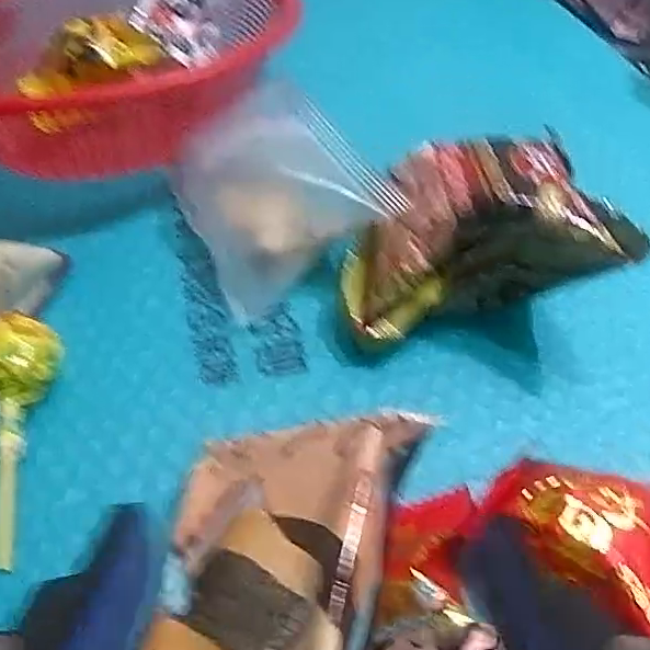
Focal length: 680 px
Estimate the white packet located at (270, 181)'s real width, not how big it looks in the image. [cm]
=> 6.0cm
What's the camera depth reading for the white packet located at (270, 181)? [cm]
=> 21.7cm
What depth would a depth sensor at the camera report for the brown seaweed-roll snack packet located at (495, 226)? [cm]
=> 19.5cm
